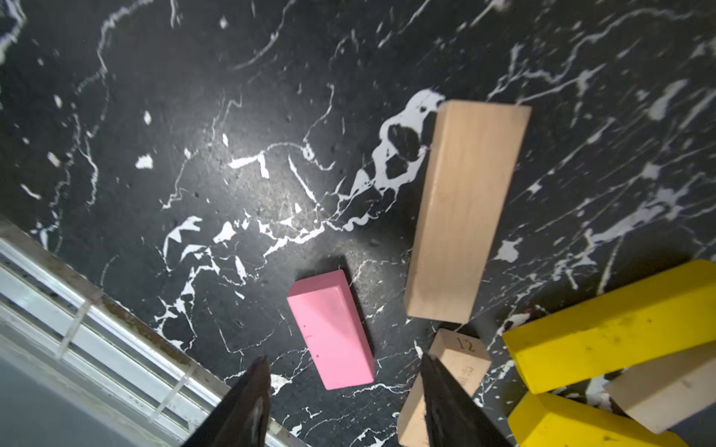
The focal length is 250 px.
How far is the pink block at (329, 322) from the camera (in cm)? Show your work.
Physical size ≈ 6.3 cm
Opposite edges: (313, 275), (352, 386)
Size in the image = √((352 − 313)² + (386 − 275)²) = 118 px
Distance from the camera = focal length × physical size / size in the image = 250 × 6.3 / 118 = 13.3 cm
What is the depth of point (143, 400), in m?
0.183
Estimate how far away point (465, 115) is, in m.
0.091
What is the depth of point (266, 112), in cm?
11.0
